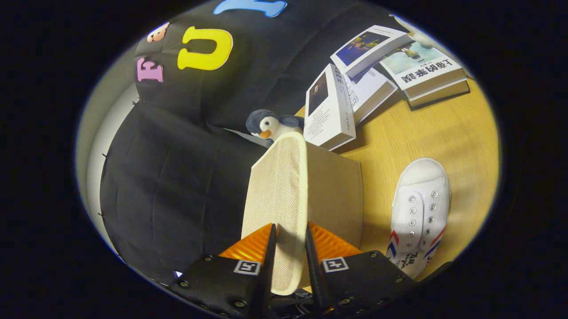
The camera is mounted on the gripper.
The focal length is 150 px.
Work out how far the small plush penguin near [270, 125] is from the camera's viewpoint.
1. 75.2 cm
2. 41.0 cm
2
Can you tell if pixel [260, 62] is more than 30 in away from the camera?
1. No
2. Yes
1
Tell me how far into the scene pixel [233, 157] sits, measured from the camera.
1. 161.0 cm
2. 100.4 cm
2
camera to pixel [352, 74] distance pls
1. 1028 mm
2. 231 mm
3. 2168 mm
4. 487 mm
2
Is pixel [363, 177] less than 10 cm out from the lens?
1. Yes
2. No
2
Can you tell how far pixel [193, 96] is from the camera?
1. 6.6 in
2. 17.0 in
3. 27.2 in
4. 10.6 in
3
